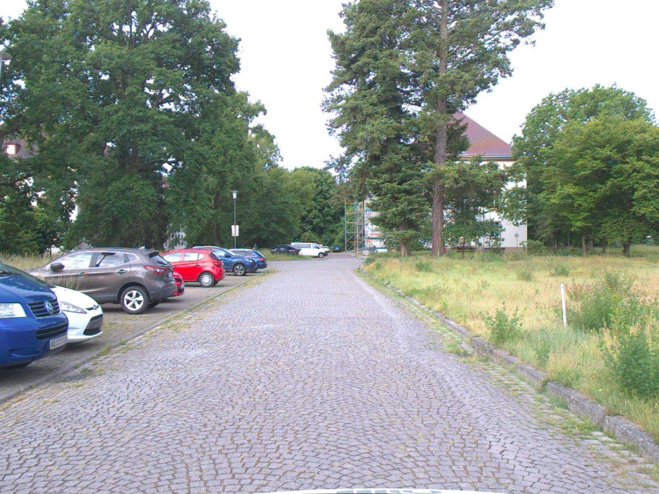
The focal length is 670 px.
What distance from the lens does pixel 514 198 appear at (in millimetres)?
76115

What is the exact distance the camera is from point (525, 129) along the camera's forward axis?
74.7m

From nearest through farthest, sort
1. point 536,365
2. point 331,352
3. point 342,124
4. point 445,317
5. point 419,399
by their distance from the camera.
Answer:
point 419,399
point 536,365
point 331,352
point 445,317
point 342,124

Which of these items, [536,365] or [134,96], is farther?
[134,96]

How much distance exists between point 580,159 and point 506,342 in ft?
156

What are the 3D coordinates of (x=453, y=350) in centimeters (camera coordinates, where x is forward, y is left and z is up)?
(1049, -197, -156)

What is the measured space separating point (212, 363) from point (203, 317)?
6.54 meters

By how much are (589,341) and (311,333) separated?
202 inches

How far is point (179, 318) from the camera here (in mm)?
16223

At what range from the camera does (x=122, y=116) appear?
175ft

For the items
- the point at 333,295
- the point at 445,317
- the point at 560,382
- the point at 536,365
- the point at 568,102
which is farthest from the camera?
the point at 568,102

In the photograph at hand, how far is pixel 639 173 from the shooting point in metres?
48.1

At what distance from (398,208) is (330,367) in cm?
3981

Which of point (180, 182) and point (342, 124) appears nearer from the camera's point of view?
point (342, 124)

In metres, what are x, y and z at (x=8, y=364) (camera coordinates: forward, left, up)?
(8.05, 3.81, -1.34)

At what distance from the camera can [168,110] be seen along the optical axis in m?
61.4

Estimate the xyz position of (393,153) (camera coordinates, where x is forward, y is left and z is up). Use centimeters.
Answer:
(5122, -493, 687)

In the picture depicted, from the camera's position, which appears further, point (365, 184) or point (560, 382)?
point (365, 184)

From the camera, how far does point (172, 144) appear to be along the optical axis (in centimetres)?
5427

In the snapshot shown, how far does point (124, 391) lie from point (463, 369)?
4137 mm

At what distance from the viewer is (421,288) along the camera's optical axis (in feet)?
68.2

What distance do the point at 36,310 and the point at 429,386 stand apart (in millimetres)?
5011

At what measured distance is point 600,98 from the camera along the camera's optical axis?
6995 cm
